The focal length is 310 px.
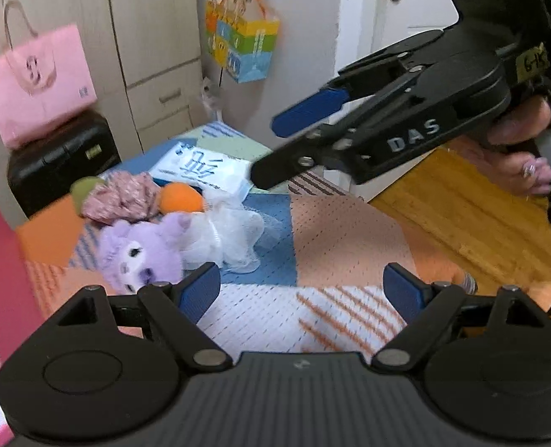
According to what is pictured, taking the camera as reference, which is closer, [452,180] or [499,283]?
[499,283]

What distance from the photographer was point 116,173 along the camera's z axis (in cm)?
34.1

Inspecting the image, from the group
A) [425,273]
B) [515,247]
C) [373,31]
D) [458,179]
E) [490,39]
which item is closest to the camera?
[490,39]

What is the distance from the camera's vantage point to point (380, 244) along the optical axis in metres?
0.305

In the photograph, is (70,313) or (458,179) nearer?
(70,313)

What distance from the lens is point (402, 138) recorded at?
112 millimetres

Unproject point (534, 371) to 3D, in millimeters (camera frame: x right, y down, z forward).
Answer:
(52, 33, 42)

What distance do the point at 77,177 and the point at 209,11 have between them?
645 mm

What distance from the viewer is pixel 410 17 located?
72.7 centimetres

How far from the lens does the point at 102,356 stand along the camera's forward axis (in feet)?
0.182

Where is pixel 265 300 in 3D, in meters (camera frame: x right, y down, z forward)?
(-0.009, 0.067, 0.265)

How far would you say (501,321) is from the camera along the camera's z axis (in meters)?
0.065

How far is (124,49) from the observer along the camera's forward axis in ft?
2.822

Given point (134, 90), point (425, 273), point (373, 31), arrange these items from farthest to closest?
point (134, 90) > point (373, 31) > point (425, 273)

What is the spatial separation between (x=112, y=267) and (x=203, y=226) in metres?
0.092

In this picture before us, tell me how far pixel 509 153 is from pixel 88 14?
1092mm

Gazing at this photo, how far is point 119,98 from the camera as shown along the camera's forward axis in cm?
95.8

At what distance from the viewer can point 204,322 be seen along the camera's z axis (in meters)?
0.250

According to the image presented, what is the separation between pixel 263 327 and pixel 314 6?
750 mm

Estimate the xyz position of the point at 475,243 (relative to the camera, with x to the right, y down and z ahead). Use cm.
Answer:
(82.8, 10.3, 110.8)

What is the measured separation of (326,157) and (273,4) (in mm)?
831

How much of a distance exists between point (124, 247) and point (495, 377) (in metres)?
0.257

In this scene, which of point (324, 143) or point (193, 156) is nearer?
point (324, 143)
